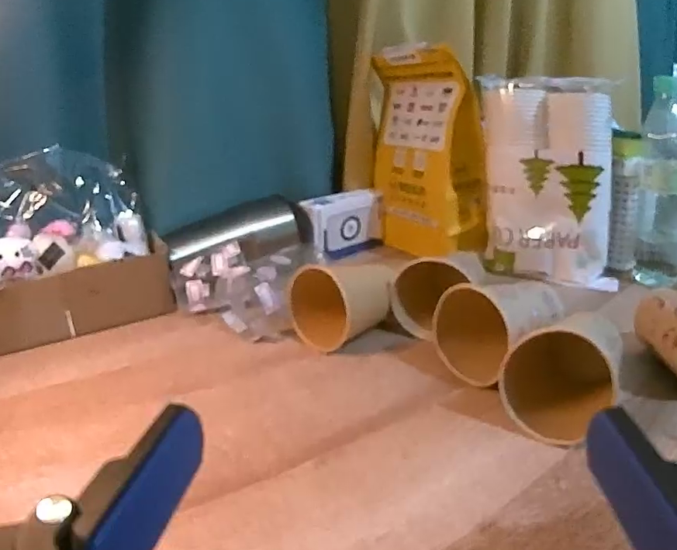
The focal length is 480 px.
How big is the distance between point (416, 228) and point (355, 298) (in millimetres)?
250

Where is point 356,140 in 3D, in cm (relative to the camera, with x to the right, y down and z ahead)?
(2.1, -17.6, 60.8)

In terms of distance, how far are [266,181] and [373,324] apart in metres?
0.260

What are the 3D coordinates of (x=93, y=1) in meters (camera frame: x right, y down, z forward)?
(-0.290, -0.309, 0.428)

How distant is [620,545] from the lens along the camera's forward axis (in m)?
0.170

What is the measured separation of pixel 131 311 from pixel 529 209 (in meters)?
0.425

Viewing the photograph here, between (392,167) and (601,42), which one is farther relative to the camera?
(601,42)

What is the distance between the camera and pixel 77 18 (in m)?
0.419

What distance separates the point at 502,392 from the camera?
270 millimetres

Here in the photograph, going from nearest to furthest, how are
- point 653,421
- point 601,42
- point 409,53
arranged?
1. point 653,421
2. point 409,53
3. point 601,42

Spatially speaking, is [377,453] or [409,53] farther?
[409,53]

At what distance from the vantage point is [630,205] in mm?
457

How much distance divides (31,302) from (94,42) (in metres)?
0.298

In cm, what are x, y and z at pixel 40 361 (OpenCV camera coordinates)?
(-27.4, 7.6, 36.8)

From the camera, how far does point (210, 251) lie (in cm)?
47.3

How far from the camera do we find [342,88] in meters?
0.593

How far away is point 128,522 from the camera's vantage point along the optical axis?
76 millimetres

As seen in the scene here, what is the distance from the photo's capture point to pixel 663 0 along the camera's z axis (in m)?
0.884

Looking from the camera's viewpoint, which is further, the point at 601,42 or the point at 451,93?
the point at 601,42

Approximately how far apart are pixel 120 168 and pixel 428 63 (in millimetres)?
369

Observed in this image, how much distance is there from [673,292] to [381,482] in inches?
10.53

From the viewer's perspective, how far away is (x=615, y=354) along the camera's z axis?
236mm

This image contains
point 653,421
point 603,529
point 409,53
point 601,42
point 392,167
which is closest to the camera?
point 603,529
